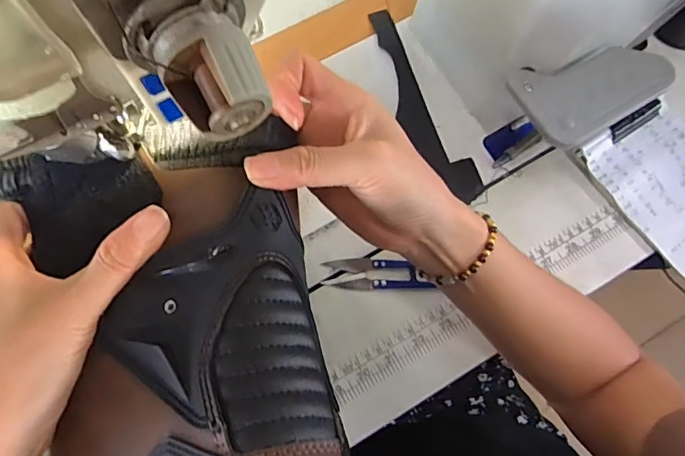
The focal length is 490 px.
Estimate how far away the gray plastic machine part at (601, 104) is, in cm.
35.5
